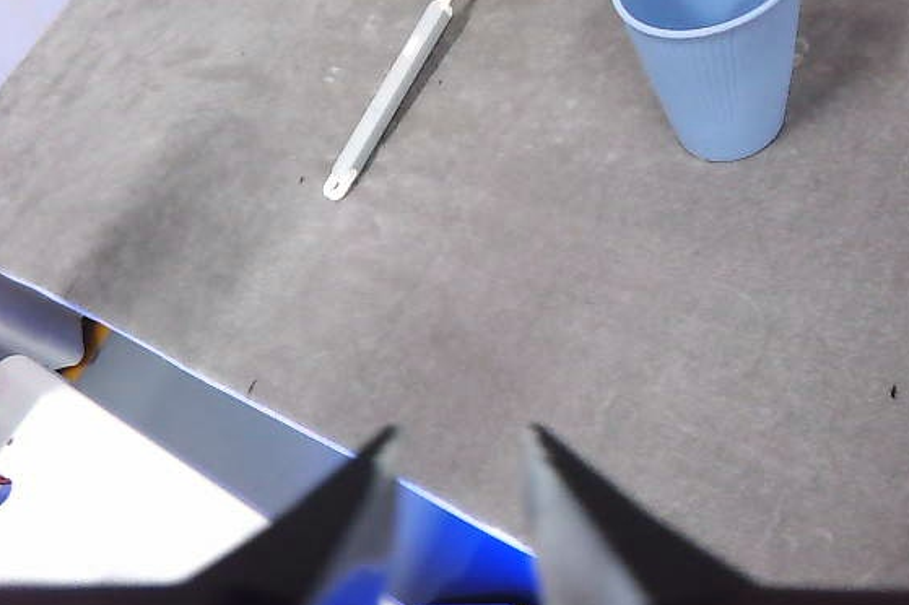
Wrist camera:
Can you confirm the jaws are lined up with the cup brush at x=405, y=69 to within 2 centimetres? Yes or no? No
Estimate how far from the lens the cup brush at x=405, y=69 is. 52.2 centimetres
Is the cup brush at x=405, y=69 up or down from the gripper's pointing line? Up
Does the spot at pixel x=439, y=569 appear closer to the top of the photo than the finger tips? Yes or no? No
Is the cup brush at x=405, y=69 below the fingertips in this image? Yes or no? No
